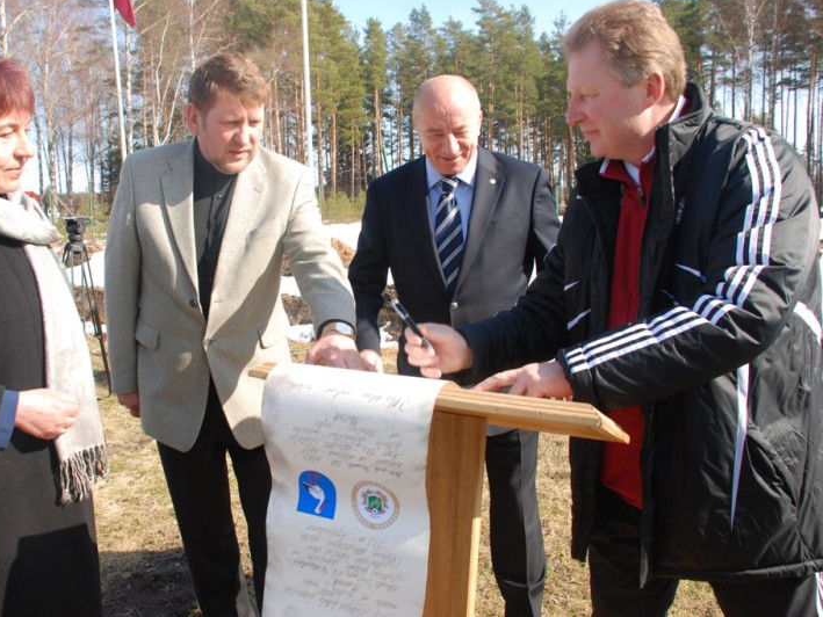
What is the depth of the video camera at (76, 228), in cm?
596.9
